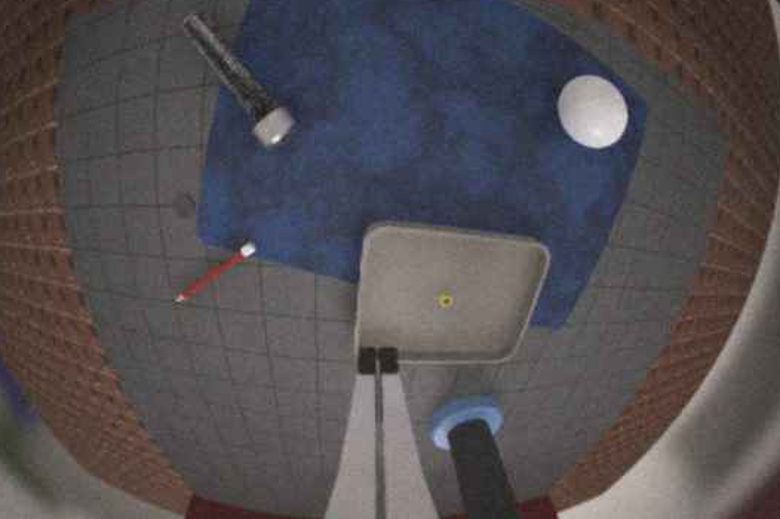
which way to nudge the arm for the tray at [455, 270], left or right right
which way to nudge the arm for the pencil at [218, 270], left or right left
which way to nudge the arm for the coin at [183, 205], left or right left
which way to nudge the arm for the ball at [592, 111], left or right right
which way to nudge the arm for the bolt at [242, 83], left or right left
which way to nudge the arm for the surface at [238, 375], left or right left
